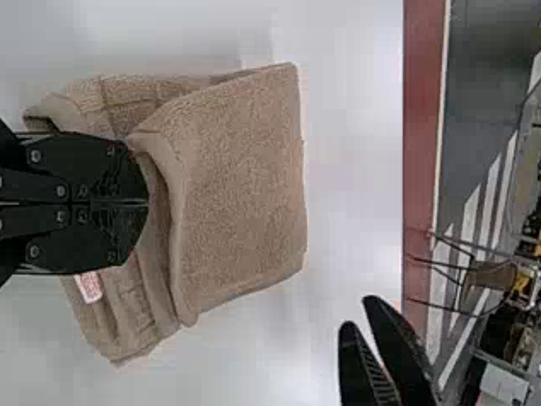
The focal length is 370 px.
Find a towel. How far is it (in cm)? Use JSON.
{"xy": [209, 128], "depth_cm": 23.3}
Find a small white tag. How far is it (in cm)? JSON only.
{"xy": [86, 284], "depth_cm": 21.6}
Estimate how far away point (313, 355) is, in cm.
51.9
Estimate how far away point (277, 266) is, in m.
0.312
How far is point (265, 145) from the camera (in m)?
0.272
